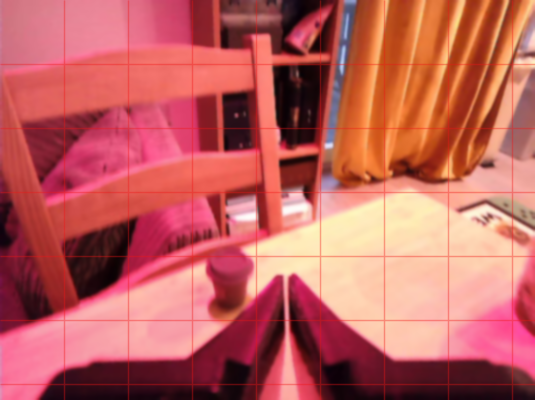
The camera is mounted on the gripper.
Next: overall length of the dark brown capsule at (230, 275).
about 46 mm
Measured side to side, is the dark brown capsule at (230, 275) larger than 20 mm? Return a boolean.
true
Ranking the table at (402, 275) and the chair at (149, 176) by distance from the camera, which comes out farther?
the chair
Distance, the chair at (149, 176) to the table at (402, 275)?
about 306 mm
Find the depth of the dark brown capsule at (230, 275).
about 276 mm
